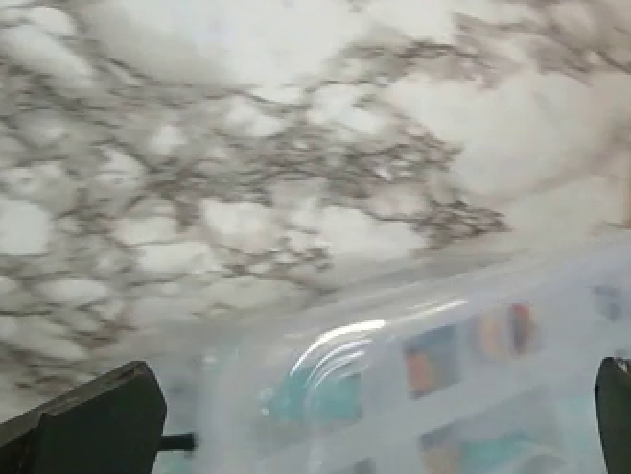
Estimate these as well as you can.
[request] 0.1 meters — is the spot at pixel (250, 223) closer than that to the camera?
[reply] No
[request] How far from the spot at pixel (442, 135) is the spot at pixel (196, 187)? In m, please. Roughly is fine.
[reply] About 0.14 meters
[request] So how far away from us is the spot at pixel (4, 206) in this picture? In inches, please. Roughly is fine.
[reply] About 12 inches
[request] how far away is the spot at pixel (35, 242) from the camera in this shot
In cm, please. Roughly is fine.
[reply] About 30 centimeters
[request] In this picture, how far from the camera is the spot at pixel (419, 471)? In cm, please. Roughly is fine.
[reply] About 23 centimeters
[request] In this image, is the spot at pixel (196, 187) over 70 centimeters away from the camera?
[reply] No
